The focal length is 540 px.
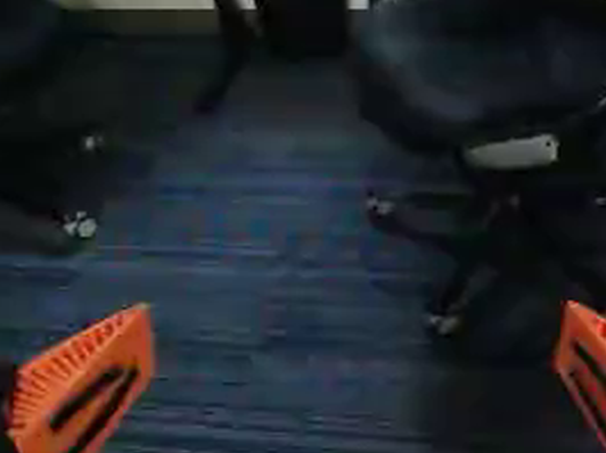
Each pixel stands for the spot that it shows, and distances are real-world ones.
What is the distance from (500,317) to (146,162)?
1.091 m

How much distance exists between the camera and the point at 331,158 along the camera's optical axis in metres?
1.583

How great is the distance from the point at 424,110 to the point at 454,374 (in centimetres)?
55.0

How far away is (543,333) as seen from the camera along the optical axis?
111.0 centimetres

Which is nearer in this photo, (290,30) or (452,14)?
(452,14)

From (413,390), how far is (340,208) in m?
0.535

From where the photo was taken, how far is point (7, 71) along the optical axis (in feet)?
3.532

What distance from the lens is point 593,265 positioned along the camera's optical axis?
1.220 metres

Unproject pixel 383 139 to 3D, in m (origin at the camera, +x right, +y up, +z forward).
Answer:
(0.245, 0.263, 1.619)

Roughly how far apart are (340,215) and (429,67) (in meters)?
0.597

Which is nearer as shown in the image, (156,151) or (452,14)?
(452,14)

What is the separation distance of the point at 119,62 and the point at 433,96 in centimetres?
163.6

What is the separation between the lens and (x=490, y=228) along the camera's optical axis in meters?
1.192

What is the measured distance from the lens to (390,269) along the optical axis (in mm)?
1274

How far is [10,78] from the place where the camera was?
1083 mm

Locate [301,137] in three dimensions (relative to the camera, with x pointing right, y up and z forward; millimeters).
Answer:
(-3, 275, 1668)

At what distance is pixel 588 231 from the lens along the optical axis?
1288 mm

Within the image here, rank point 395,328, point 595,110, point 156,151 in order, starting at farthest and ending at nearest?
1. point 156,151
2. point 395,328
3. point 595,110

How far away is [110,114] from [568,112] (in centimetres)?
150.6

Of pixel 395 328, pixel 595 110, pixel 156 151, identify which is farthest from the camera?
pixel 156 151

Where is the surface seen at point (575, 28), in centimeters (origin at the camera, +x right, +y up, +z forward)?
(48.1, 35.0, 90.5)

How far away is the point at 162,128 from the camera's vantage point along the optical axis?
5.809 ft

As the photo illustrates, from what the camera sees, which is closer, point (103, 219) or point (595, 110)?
point (595, 110)
